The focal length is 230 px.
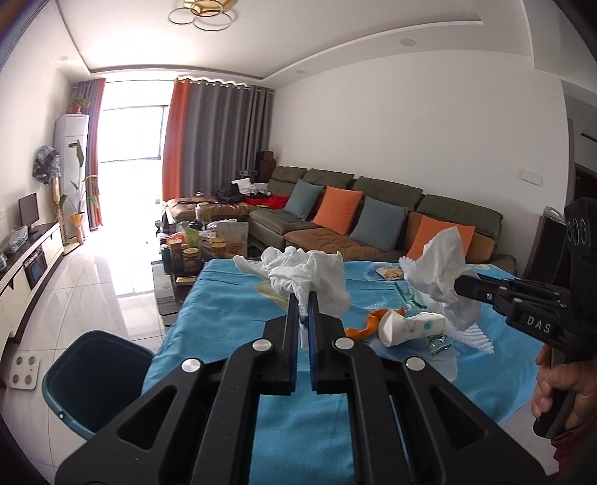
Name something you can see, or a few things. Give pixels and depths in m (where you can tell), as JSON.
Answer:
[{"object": "cluttered low table", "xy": [201, 246], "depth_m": 1.101}, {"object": "orange peel", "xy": [358, 328], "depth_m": 0.322}, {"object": "blue-clothed table", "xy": [232, 309], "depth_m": 0.333}, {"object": "crushed paper cup", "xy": [410, 328], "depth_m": 0.249}, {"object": "crumpled white tissue", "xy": [306, 277], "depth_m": 0.133}, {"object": "dark teal bin", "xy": [89, 377]}]

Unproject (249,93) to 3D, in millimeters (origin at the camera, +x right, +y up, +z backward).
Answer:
(-903, 2592, -3345)

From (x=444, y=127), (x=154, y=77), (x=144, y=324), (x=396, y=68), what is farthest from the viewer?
(x=154, y=77)

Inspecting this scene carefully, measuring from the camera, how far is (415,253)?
1427 millimetres

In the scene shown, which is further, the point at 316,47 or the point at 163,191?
the point at 163,191

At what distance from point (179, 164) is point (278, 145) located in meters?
1.674

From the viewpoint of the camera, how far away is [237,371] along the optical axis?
0.200 ft

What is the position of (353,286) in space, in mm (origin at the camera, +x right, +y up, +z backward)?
(107, -92, -452)

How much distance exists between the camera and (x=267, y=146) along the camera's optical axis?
3908 mm

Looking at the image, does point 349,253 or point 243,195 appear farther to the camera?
point 243,195

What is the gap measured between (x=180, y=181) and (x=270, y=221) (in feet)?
6.756

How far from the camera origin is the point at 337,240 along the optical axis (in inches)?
71.65

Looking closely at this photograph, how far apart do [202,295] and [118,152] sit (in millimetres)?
3860

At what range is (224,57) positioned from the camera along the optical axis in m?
2.255

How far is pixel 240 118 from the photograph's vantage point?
3.437 m

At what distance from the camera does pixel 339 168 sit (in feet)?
8.584

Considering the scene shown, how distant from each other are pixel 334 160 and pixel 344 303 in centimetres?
275.9

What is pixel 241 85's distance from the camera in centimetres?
321.5
